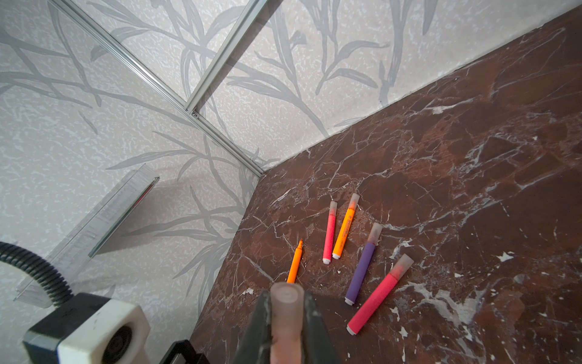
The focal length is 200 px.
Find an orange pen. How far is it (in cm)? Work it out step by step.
Location: (342, 237)
Edges: (335, 258), (356, 194)
Size in pixels = sqrt((356 - 335)^2 + (258 - 194)^2) = 67 px
True size ≈ 13.4 cm
Depth = focal length * true size / size in pixels = 200 * 13.4 / 67 = 40.0 cm
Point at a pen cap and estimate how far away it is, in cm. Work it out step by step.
Location: (405, 262)
Edges: (393, 276), (409, 257)
Size in pixels = sqrt((409 - 393)^2 + (276 - 257)^2) = 25 px
True size ≈ 3.5 cm
Depth = focal length * true size / size in pixels = 200 * 3.5 / 25 = 28.0 cm
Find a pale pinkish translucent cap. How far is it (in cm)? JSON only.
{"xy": [376, 229], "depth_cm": 35.4}
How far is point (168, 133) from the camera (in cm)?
76.6
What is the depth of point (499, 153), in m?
0.295
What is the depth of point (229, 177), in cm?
88.9
